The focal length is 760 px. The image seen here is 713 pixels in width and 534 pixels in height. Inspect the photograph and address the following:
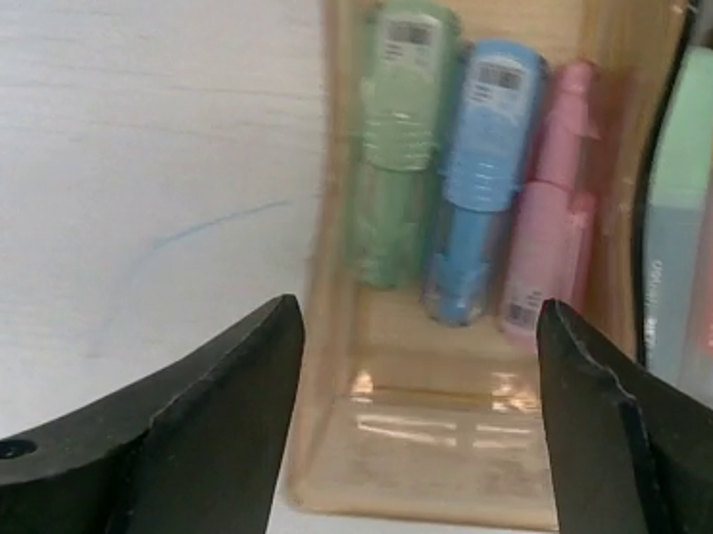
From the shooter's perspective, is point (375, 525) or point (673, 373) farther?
point (375, 525)

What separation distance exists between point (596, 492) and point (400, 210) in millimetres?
135

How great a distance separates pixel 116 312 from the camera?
24.9cm

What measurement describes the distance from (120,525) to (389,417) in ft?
0.57

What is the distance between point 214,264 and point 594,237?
0.385ft

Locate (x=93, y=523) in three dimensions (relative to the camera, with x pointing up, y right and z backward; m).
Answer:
(-0.022, -0.022, -0.068)

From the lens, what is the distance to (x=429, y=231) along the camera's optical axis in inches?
8.80

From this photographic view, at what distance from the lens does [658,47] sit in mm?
173

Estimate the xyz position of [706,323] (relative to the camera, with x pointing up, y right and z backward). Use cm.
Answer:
(-1.7, 10.3, -21.3)

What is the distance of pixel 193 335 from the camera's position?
0.25 metres

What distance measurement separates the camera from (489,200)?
0.21 metres

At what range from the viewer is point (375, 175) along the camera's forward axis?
223mm

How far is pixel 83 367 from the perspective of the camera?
9.97 inches

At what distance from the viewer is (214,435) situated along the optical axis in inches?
3.98

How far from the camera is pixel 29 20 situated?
237mm

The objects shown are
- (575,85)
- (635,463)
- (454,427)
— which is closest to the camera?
(635,463)

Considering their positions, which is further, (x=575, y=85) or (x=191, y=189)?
(x=191, y=189)

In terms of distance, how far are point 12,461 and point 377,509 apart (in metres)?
0.12

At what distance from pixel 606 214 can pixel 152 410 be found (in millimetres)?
149

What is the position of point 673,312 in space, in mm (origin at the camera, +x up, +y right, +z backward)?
(-14, 94, -214)

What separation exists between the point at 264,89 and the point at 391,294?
0.07m

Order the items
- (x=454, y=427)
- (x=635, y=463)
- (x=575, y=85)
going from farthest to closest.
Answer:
(x=454, y=427) → (x=575, y=85) → (x=635, y=463)

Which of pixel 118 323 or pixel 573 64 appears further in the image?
pixel 118 323
